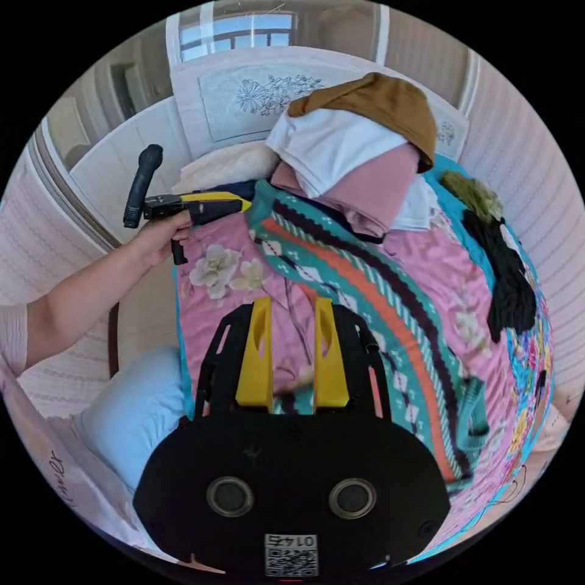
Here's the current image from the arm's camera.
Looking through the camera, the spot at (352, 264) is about 10.4 in away.
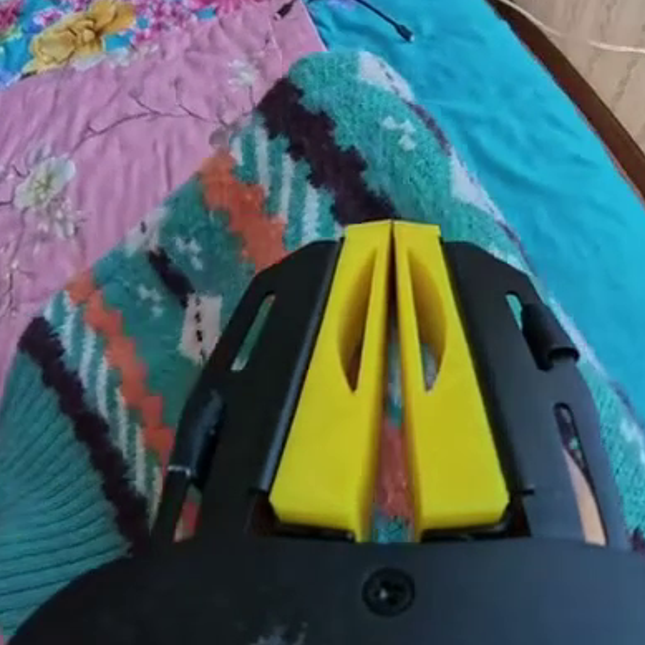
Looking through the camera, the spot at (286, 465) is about 2.8 in away.
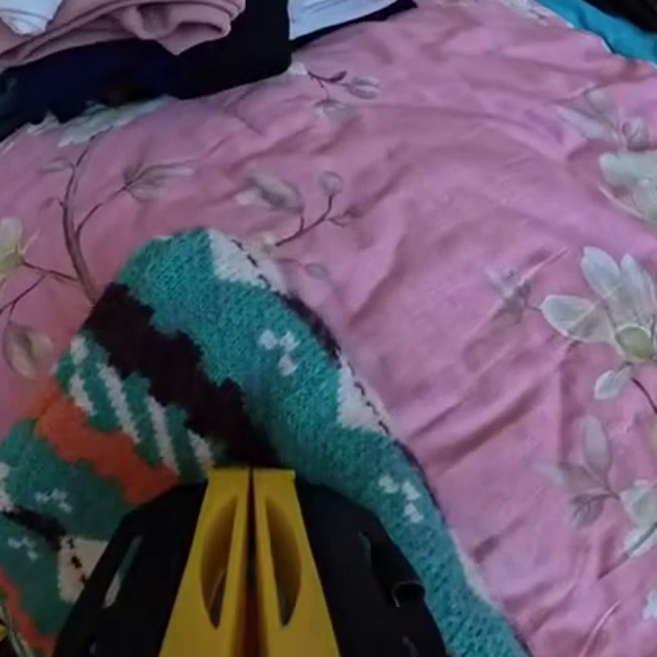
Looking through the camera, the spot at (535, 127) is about 12.0 in away.
